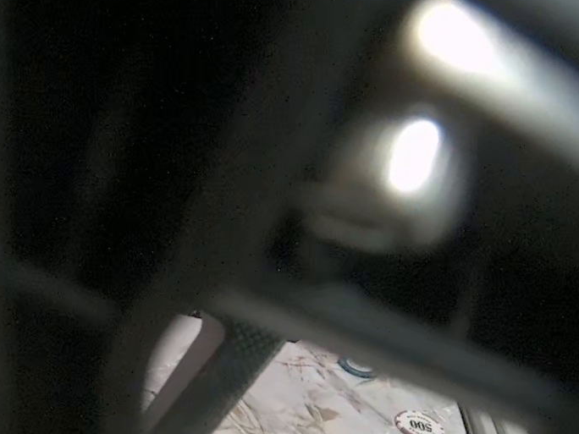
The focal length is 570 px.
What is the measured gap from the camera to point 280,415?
0.50 meters

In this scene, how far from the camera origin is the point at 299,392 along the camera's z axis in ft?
1.77

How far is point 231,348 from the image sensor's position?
105mm

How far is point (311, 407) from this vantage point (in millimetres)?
523
